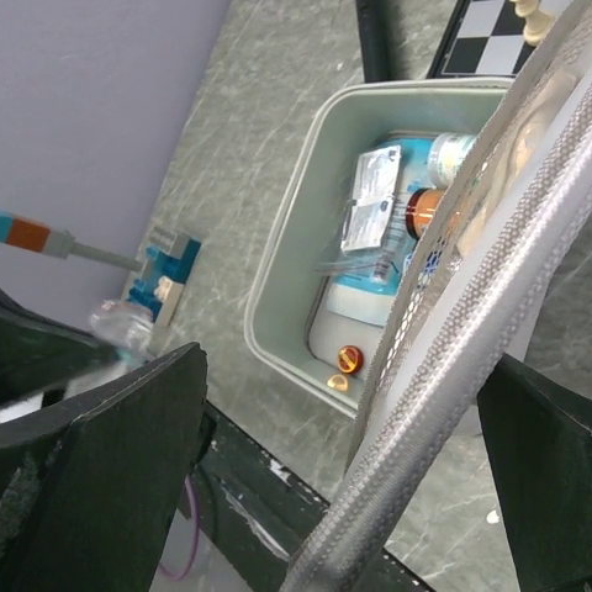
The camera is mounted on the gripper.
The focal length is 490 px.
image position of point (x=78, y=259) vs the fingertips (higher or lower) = higher
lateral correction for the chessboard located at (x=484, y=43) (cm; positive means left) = -11
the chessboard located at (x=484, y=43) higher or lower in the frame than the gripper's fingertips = higher
